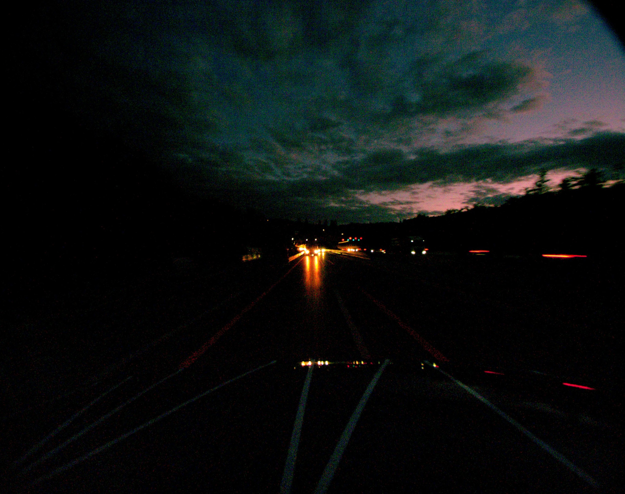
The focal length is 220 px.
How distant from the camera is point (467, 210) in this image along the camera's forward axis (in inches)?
2712

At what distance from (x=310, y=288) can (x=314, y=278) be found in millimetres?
2732

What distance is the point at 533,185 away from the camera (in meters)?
46.2

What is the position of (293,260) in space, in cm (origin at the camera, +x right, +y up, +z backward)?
(-266, -144, -2938)

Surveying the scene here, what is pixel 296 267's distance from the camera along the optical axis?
1886 centimetres

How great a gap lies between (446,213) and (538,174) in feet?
92.0

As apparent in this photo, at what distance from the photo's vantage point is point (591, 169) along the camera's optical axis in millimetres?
36925

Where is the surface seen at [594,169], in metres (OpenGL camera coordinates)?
(47.18, 13.45, -36.82)

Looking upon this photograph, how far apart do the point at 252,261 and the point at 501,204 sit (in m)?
64.7

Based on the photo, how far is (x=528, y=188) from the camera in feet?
156

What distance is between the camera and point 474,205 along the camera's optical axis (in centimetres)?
6318

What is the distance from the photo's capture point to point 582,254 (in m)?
17.5

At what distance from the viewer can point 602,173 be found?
3416cm

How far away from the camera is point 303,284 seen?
10.0m

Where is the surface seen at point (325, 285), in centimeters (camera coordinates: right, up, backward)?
(54, -160, -983)
